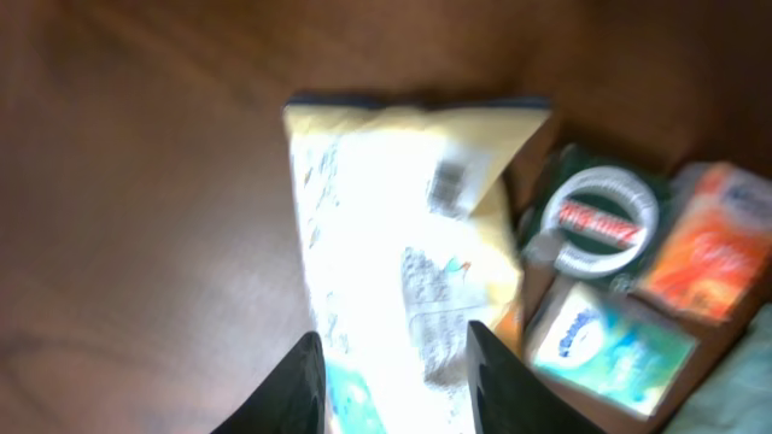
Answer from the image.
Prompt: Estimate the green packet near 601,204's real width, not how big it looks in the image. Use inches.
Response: 2.6 inches

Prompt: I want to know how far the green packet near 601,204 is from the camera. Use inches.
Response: 7.9 inches

